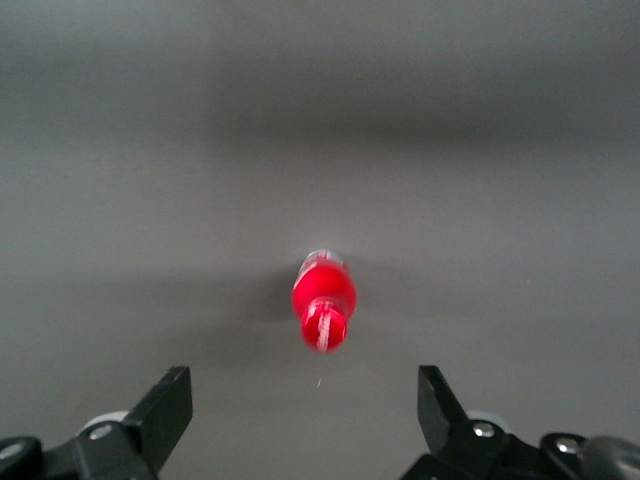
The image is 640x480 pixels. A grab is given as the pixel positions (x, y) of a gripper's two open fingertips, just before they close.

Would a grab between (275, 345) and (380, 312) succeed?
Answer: Yes

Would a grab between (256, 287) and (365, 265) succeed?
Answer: No

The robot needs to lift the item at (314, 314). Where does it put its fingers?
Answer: [[285, 308], [361, 301]]

